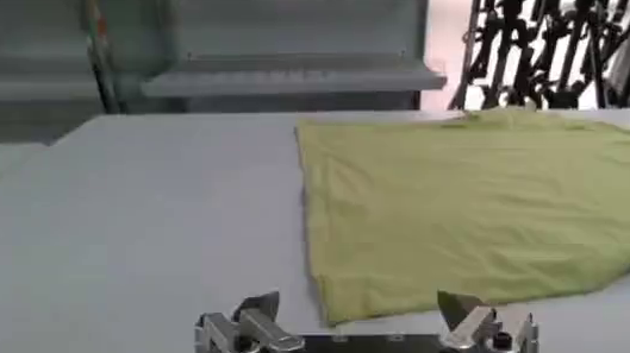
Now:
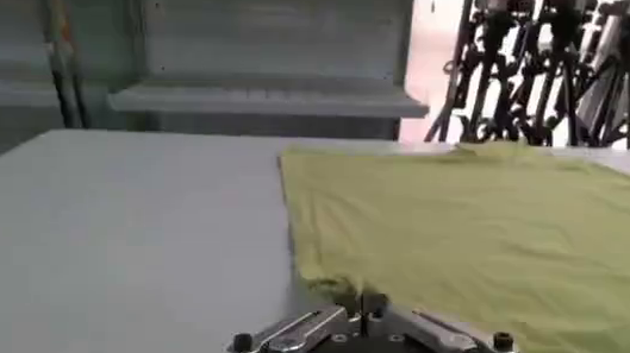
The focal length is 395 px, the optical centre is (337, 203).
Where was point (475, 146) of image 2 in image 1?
[483, 112]
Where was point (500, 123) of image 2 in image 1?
[520, 89]
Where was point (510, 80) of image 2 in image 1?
[530, 45]
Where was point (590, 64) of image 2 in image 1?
[618, 23]
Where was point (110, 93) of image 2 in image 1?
[143, 81]
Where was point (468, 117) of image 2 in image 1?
[489, 85]
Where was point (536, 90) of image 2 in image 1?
[559, 54]
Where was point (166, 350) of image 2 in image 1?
[205, 278]
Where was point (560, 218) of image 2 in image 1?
[555, 172]
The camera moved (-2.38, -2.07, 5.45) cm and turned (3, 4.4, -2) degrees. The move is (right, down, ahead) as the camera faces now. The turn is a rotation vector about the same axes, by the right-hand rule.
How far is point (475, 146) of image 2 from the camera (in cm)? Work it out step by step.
Same point in image 1: (483, 112)
Lens distortion: small
Corrected for the turn = (483, 112) rotated by (-3, -4.4, 2) degrees = (451, 140)
Disparity in x = 451 - 475 = -24 px
Pixels from centre = 451 - 337 = 114 px
Depth = (focal length * move right - pixels from centre * move ahead) / disparity = (395 * (-2.38) - 114 * 5.45) / (-24) = (-940.1 - 621.3) / (-24) = -1561.4 / (-24) = 65.1 cm
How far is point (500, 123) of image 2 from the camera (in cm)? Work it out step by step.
Same point in image 1: (520, 89)
Lens distortion: small
Corrected for the turn = (520, 89) rotated by (-3, -4.4, 2) degrees = (486, 120)
Disparity in x = 486 - 500 = -14 px
Pixels from centre = 486 - 337 = 149 px
Depth = (focal length * move right - pixels from centre * move ahead) / disparity = (395 * (-2.38) - 149 * 5.45) / (-14) = (-940.1 - 812.05) / (-14) = -1752.15 / (-14) = 125.2 cm
